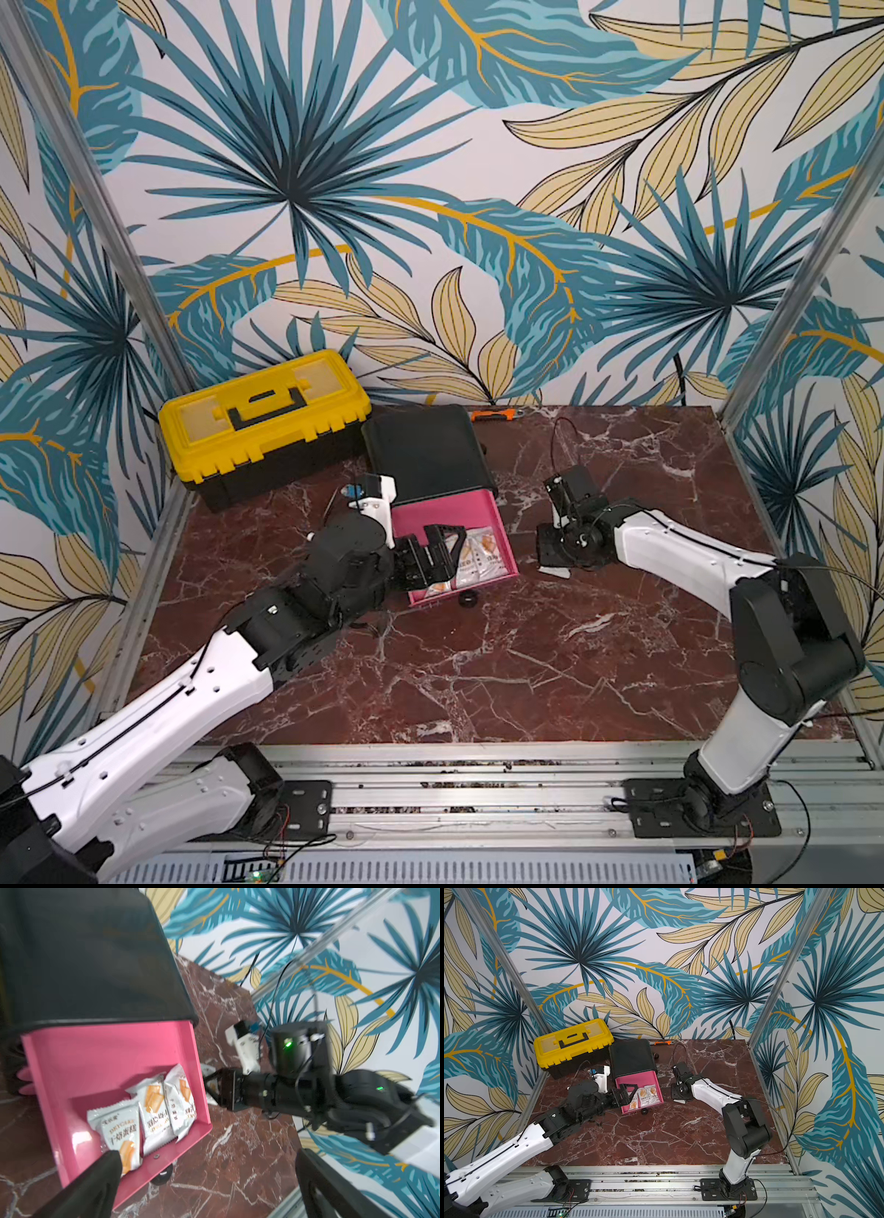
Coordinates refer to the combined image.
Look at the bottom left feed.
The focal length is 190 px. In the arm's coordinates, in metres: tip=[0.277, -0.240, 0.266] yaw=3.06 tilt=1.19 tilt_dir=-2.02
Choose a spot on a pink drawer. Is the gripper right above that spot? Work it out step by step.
Pink drawer: at (104, 1059)
Spot straight below the gripper: (84, 1172)
Offset right in the image ≈ -0.039 m, ignoring height (the point only appears right of the landing spot because of the viewpoint)
Offset up in the image ≈ 0.094 m
Image right, in the arm's axes = (cos(yaw), sin(yaw)) = (cos(3.06), sin(3.06)) = (-0.997, 0.082)
Image up, in the arm's axes = (-sin(yaw), cos(yaw)) = (-0.082, -0.997)
Move = offset right * image right + offset up * image up = -0.039 * (-0.997, 0.082) + 0.094 * (-0.082, -0.997) = (0.031, -0.097) m
Goal = tip + move = (0.277, -0.240) + (0.031, -0.097) = (0.308, -0.337) m
Distance to move = sqrt(0.031^2 + (-0.097)^2) = 0.102 m
Lined up (within 0.02 m)? 0.102 >= 0.02, so no
